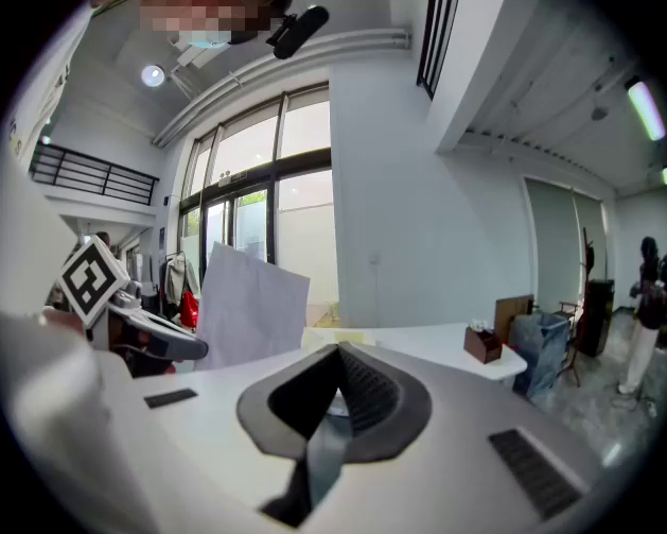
<question>Quick one: depth of point (373, 238)?
(1) 80 centimeters
(2) 151 centimeters</question>
<answer>2</answer>
<question>I want the one farther from the camera, point (483, 269) or point (450, 330).
(1) point (483, 269)
(2) point (450, 330)</question>
<answer>1</answer>
<question>Which is farther out, point (448, 248) or point (296, 155)?
(1) point (296, 155)
(2) point (448, 248)</question>
<answer>1</answer>
<question>Any idea how far point (285, 210) is from point (450, 330)?
(1) 120 centimeters
(2) 218 centimeters</question>
<answer>2</answer>
